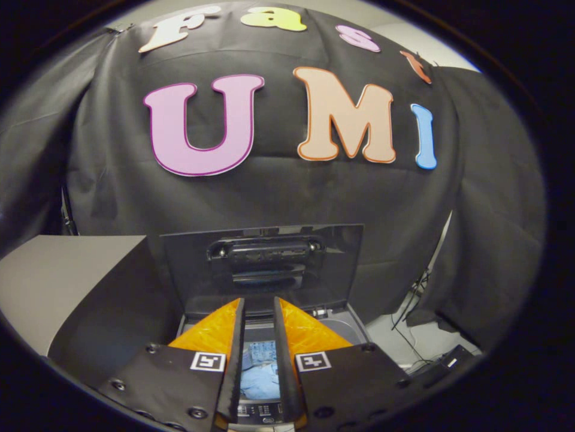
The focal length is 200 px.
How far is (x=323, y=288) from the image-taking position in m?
0.37

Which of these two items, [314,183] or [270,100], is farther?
[314,183]

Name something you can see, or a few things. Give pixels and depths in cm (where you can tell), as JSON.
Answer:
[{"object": "small black box", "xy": [445, 362]}, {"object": "washing machine", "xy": [347, 329], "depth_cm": 32.3}]

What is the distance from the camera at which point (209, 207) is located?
47.6 centimetres

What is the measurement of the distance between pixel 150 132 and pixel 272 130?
0.32 meters

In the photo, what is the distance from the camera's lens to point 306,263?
0.34 meters

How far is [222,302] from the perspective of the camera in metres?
0.34

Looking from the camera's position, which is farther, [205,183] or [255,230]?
[205,183]

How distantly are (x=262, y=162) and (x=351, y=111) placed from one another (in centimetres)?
28.4

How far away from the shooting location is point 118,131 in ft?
1.11

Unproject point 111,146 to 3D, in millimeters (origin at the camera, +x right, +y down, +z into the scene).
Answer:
(-481, -236, 345)

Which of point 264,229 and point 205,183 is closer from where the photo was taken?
point 264,229

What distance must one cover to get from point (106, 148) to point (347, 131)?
664 mm

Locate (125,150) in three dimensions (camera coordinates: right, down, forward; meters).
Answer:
(-0.430, -0.214, 0.369)

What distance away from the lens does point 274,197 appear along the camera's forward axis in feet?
1.60

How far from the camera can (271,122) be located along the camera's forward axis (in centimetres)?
40.9

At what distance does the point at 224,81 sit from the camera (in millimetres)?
343

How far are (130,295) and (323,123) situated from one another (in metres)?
0.53
